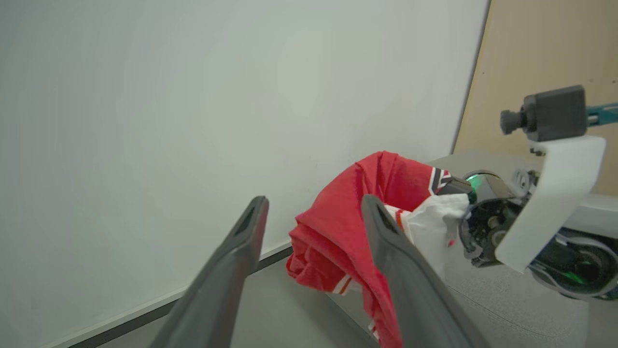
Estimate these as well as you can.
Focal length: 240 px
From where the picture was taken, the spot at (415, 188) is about 20 cm away.
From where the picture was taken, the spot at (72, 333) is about 53 cm away.
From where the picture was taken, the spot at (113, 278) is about 56 cm away.
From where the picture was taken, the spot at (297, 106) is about 74 cm away.
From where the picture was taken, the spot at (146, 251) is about 59 cm away.
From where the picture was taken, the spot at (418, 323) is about 6 cm away.
